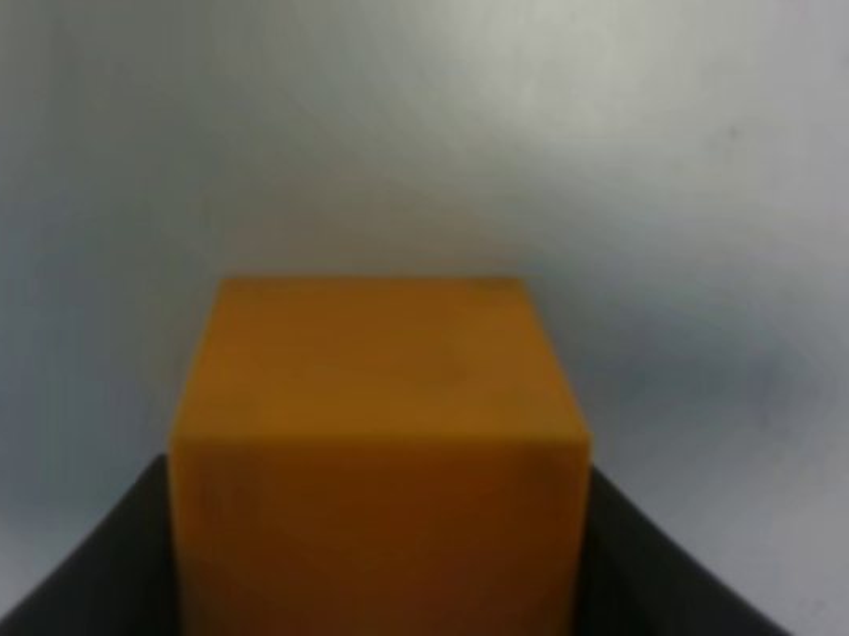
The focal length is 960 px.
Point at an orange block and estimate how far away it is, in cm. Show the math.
Location: (379, 448)
Edge pixels: (171, 456), (588, 456)
Size in pixels = 588 − 171 = 417 px
Real size ≈ 4.0 cm
Distance from the camera = focal length × real size / size in pixels = 960 × 4.0 / 417 = 9.2 cm
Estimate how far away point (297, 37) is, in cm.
12.8
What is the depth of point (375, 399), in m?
0.10
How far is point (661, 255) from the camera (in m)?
0.14
